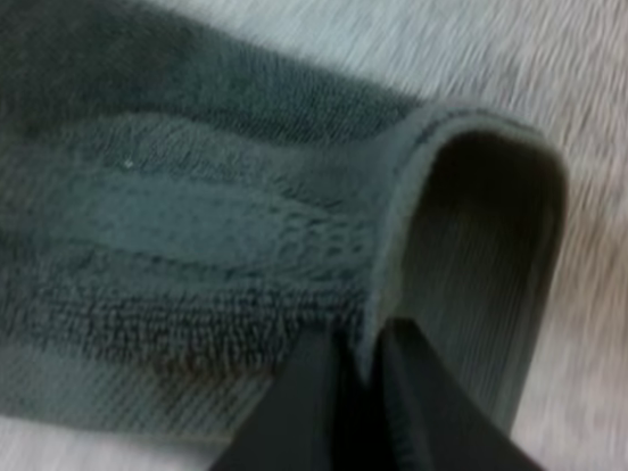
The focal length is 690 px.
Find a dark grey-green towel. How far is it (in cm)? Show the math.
Position in the image: (178, 195)
Edges: (172, 435), (263, 49)
Size in the image = sqrt((263 - 172)**2 + (435 - 49)**2) = 397 px
Actual size ~ 7.9 cm
Distance = focal length * actual size / size in the image = 690 * 7.9 / 397 = 13.7 cm
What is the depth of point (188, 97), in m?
0.142
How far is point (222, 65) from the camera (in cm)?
14.3
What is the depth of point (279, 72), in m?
0.142
